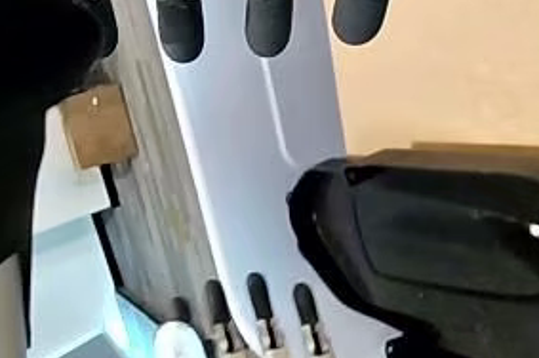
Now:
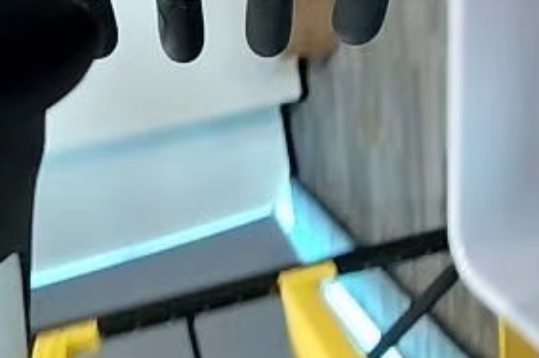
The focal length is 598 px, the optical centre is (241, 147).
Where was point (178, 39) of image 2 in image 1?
on the gripper
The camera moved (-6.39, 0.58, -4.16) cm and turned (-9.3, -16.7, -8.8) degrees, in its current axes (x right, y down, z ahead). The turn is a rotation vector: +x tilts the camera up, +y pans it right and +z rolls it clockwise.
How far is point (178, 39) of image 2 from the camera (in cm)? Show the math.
Same point in image 1: it moves with the camera, so can't triangulate
Depth: about 19.4 cm
